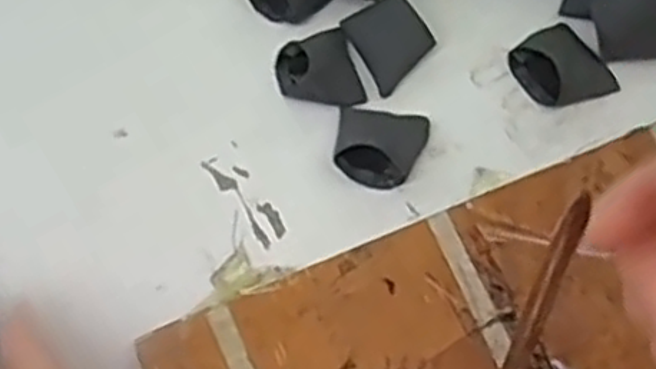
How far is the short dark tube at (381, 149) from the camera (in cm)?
41.1
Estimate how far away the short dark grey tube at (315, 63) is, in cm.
42.7
